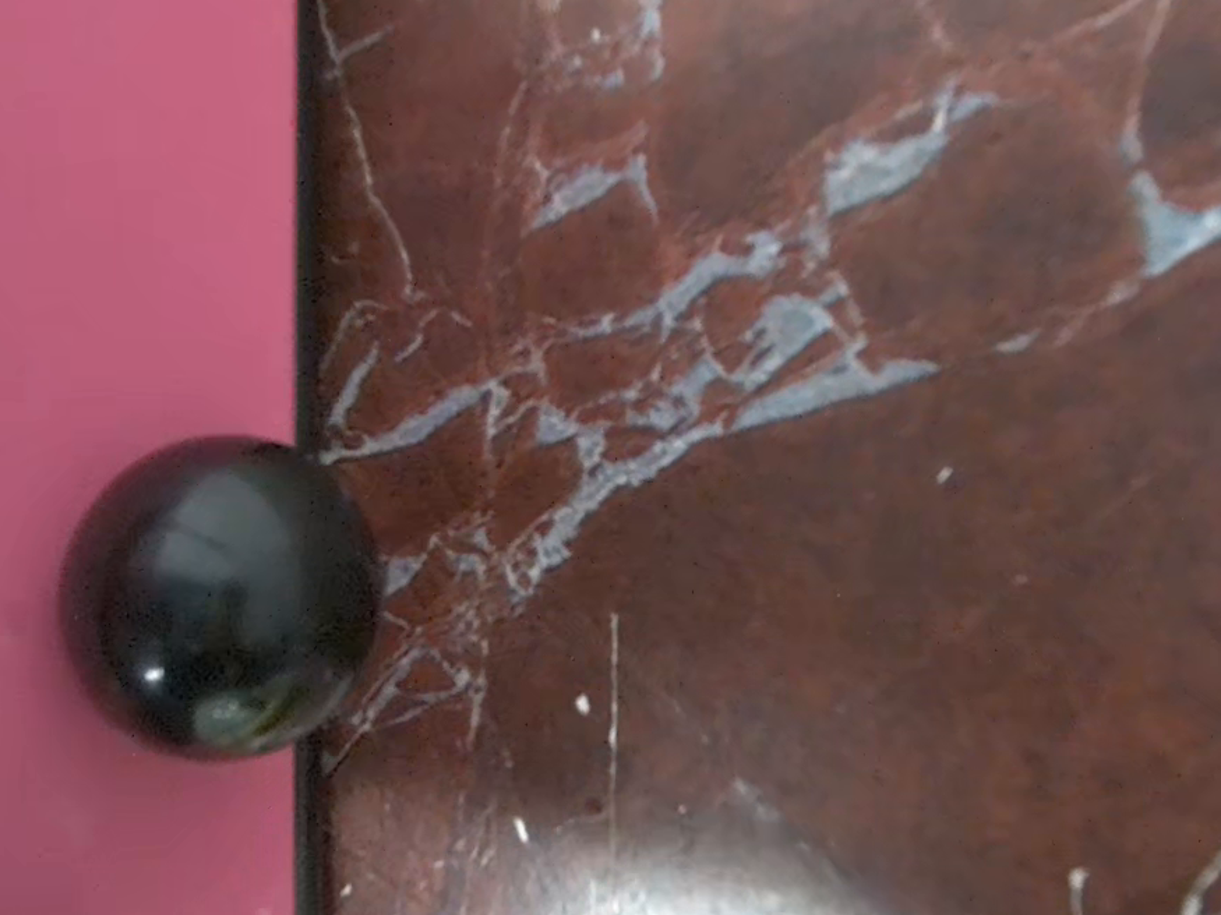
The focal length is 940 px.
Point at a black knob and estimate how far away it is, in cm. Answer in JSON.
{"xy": [221, 597], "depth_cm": 8.7}
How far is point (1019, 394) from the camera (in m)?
0.097
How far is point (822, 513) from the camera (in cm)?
10.5
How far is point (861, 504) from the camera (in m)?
0.103
